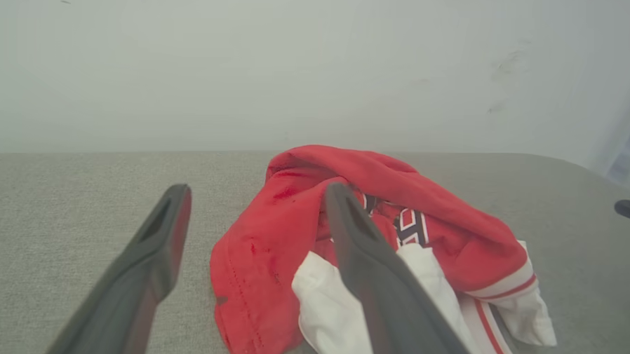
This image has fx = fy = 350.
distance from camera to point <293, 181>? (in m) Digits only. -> 0.310
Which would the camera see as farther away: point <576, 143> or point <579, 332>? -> point <576, 143>
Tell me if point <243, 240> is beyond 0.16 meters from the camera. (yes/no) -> Yes
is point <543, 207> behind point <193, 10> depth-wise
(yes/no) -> No
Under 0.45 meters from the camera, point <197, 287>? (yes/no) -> Yes
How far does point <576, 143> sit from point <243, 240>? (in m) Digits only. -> 1.057
